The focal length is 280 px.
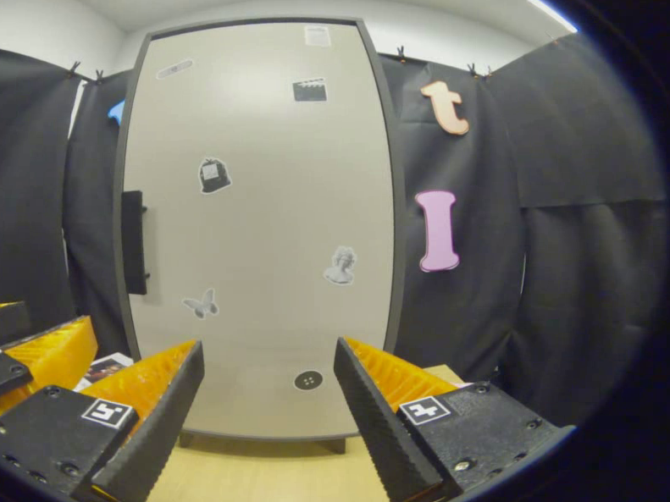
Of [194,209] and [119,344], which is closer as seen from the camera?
[194,209]

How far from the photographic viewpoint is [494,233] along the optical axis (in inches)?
39.23

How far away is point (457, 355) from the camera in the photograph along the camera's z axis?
1.060 m

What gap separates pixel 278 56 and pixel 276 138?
0.578 feet

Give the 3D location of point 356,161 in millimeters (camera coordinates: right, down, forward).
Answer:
(34, -138, 356)

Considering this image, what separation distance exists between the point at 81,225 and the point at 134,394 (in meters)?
1.210

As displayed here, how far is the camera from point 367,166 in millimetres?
358

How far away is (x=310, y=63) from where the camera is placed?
332 millimetres

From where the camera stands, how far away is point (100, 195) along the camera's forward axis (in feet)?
2.558

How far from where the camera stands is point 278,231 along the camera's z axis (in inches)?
13.62

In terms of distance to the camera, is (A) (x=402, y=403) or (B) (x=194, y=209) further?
(B) (x=194, y=209)

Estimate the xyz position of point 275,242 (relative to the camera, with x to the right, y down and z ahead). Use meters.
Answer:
(-0.077, -0.012, 0.346)

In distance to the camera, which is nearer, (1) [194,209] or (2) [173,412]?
(2) [173,412]

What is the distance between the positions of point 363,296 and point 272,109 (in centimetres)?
32.8

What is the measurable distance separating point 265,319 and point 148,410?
293mm

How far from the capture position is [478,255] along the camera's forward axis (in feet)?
3.309

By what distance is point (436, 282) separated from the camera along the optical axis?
1.017 m

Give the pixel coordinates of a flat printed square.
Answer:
[103, 368]
